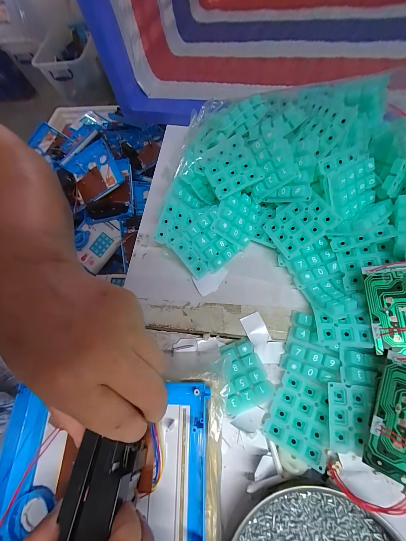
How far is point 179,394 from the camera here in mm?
194

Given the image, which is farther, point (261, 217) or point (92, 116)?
point (92, 116)

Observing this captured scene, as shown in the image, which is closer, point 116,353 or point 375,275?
point 116,353

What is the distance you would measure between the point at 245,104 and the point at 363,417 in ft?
1.045

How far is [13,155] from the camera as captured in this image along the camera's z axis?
0.222 metres

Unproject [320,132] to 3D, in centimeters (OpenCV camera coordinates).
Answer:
(11.5, -13.4, 22.4)

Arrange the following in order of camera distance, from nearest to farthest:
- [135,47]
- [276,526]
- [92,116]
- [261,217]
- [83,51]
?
[276,526] → [261,217] → [135,47] → [92,116] → [83,51]

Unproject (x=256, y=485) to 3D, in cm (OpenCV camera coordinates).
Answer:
(4.2, 16.9, 18.0)

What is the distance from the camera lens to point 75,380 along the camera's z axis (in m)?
0.118

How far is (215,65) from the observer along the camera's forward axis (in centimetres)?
43.6

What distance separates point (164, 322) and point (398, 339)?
7.96 inches

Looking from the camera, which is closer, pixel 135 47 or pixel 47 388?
pixel 47 388

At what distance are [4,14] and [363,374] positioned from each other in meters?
2.217

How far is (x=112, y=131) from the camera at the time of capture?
28.94 inches

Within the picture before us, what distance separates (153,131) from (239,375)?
74.5cm

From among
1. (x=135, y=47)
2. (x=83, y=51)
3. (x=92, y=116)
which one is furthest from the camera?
(x=83, y=51)

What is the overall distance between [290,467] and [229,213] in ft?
0.747

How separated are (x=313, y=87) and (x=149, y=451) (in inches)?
15.35

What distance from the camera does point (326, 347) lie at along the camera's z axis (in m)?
0.211

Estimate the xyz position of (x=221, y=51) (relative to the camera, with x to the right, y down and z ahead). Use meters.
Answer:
(0.035, -0.409, 0.428)

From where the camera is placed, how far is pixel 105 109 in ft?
2.756

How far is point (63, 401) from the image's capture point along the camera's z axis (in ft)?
0.385

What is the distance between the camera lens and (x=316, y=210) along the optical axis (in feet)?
0.738
